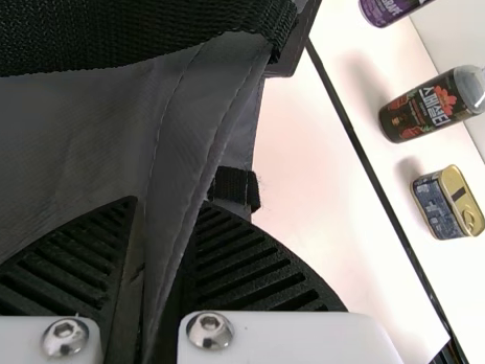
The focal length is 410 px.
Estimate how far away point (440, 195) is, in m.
0.551
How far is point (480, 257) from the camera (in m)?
0.615
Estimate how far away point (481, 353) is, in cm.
55.1
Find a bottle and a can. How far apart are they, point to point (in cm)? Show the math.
Bottle: pixel (462, 93), depth: about 49.4 cm
Can: pixel (451, 210), depth: about 54.6 cm
Difference across the image: about 14.9 cm
Depth difference = 54.6 - 49.4 = 5.2 cm
Straight-line distance = sqrt(difference across the image^2 + depth difference^2) = sqrt(14.9^2 + 5.2^2) = 15.8 cm
